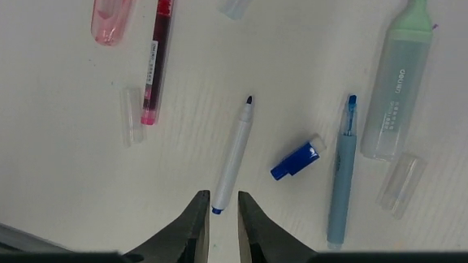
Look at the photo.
**With respect to the white pen near [235, 155], is the pale blue pen near [347, 140] on the right or the left as seen in the photo?**
right

**Which way, right or left, should the small blue cap near [305, 155] be shifted to be centred horizontally in the image?**
left

